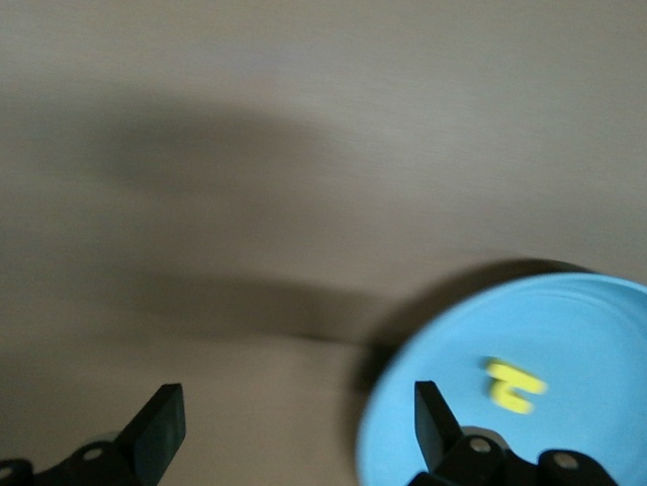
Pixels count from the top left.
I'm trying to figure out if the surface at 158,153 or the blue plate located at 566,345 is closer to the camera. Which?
the surface at 158,153
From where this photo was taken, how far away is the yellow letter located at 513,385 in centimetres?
21.4 cm
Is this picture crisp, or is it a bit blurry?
It's a bit blurry, with soft edges and a grainy look.
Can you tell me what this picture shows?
It shows two black gripper fingers over a plain greyish-brown surface, with a round blue plate at the lower right that has a small yellow letter-like piece on it.
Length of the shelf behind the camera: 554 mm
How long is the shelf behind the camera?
The shelf behind the camera is 554 mm long.
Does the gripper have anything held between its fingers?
No, the fingers are apart and there's nothing held between them.
